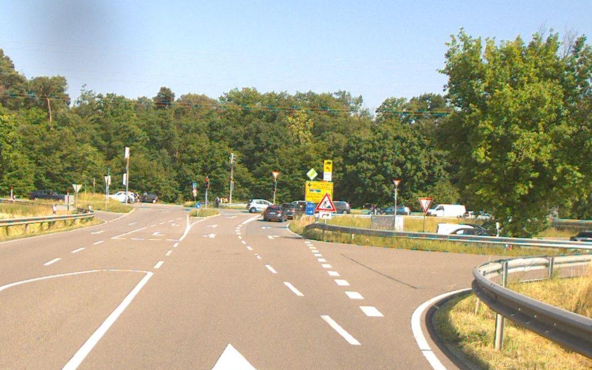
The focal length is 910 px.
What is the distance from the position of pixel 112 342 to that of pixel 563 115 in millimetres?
36436

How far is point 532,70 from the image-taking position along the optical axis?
41.5m

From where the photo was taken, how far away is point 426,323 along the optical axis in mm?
13153

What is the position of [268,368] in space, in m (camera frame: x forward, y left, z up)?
(8.85, 0.27, -1.71)

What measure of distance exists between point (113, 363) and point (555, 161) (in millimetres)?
35025

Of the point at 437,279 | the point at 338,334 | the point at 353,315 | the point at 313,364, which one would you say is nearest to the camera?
the point at 313,364

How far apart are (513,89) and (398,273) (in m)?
18.4

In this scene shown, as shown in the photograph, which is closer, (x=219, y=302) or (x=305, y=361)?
(x=305, y=361)

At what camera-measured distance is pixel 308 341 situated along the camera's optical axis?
10.9 m

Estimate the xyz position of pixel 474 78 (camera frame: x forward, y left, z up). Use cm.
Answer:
(4172, -807, 458)

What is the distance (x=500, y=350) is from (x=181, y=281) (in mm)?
9814

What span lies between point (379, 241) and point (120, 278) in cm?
2485

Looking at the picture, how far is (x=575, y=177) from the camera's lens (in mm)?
41240

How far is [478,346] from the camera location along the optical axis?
10835mm

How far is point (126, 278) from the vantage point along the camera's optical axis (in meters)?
19.3

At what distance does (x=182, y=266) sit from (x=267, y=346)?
14.2 meters

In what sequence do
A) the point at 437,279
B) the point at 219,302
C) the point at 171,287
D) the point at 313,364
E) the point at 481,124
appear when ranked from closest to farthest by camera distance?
the point at 313,364, the point at 219,302, the point at 171,287, the point at 437,279, the point at 481,124

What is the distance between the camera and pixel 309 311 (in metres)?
14.0

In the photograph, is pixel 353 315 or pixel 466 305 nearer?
pixel 353 315

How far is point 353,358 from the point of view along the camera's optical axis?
965 centimetres

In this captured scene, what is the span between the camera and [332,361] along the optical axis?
951cm

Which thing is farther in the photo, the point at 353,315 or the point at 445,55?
the point at 445,55

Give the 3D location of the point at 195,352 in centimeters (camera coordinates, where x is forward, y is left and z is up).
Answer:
(971, 108, -173)
